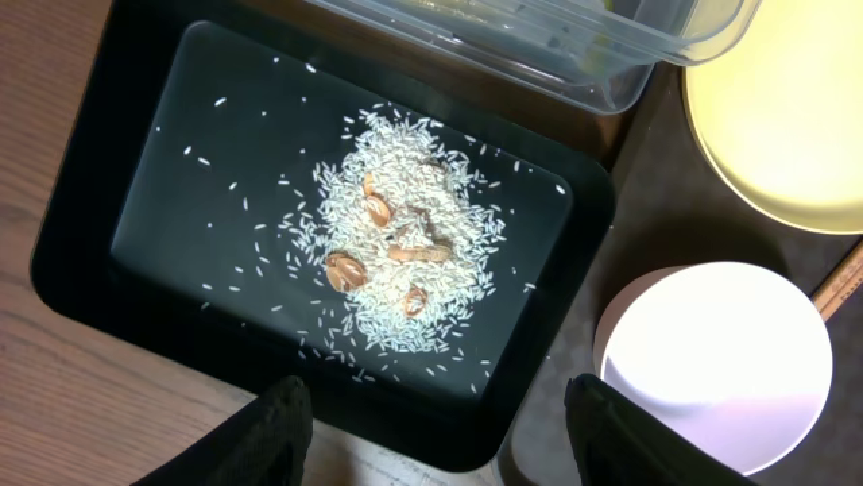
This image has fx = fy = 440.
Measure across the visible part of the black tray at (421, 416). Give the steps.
Actual span ≈ 27.2 cm
Opposite edges: (75, 128), (557, 328)
Span in pixels = √((557 − 75)² + (328 − 128)²) = 522 px
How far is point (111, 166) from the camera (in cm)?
24.6
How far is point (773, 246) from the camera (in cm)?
26.5
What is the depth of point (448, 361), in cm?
27.6
